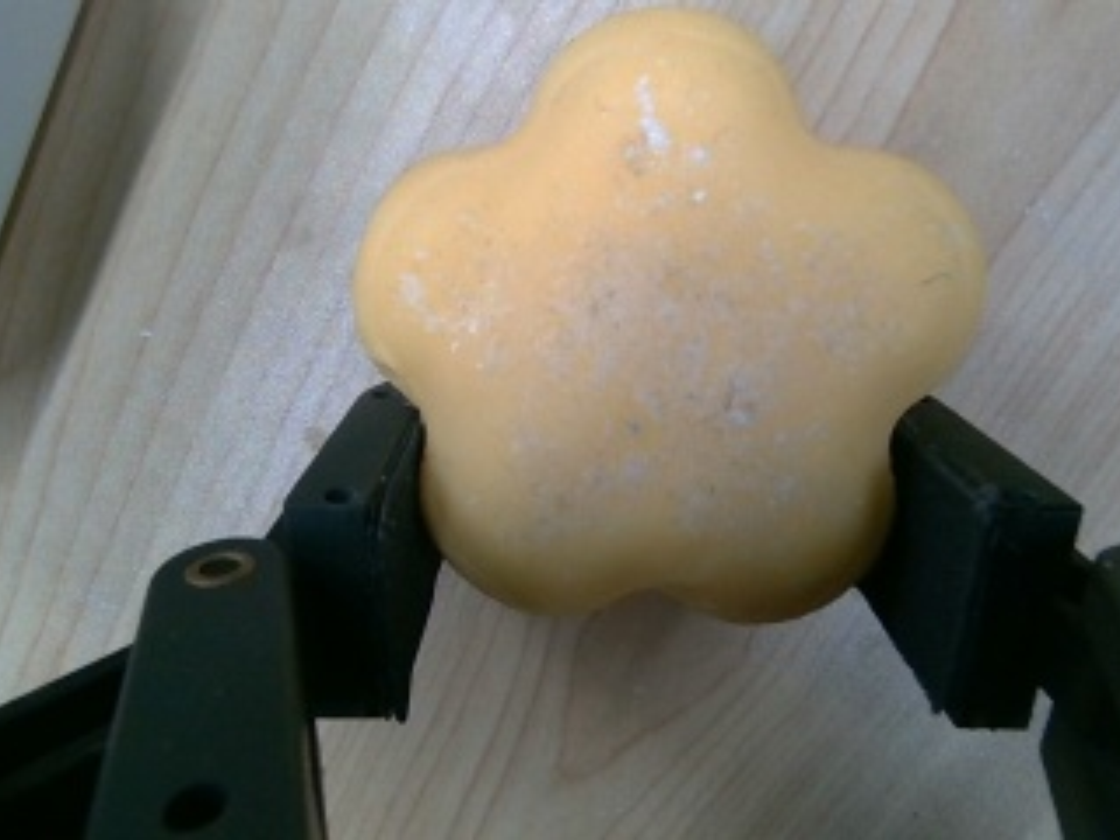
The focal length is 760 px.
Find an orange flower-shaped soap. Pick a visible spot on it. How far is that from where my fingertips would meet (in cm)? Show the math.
Where the fingertips would meet: pixel (631, 433), depth: about 11.2 cm
Orange flower-shaped soap: pixel (670, 288), depth: about 6.4 cm
Forward = object depth - fingertip depth = 6.4 - 11.2 = -4.8 cm
Right of the fingertips: about -0.1 cm
Down from the fingertips: about -1.3 cm
Straight-line distance = sqrt(forward^2 + right^2 + down^2) = sqrt((-4.8)^2 + (-0.1)^2 + (-1.3)^2) = 5.0 cm
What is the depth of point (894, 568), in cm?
8.0
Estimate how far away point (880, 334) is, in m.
0.065
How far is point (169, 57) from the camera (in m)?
0.102
